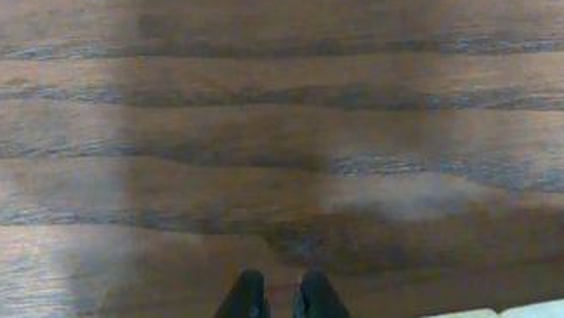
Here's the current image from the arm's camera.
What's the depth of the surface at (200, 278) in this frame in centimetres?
Somewhere near 12.4 centimetres.
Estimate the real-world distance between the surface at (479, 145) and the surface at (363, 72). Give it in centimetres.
I'd say 2.9 centimetres.
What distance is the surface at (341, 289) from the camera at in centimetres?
Its depth is about 12.4 centimetres.
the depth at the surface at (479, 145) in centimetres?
Somewhere near 11.8 centimetres.
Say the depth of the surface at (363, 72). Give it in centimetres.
The depth is 11.6 centimetres.
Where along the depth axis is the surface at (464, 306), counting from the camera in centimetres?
Its depth is about 12.4 centimetres.
